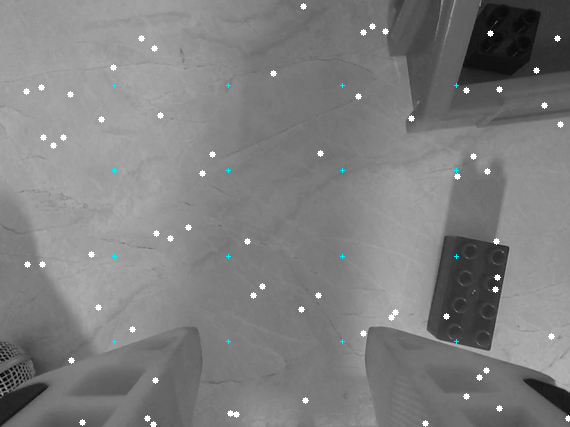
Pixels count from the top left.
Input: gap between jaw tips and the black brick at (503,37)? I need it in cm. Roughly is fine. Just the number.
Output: 23
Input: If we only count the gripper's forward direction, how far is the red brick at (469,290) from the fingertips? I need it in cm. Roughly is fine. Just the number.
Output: 10
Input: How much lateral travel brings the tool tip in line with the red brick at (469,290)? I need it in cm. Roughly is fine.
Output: 11 right
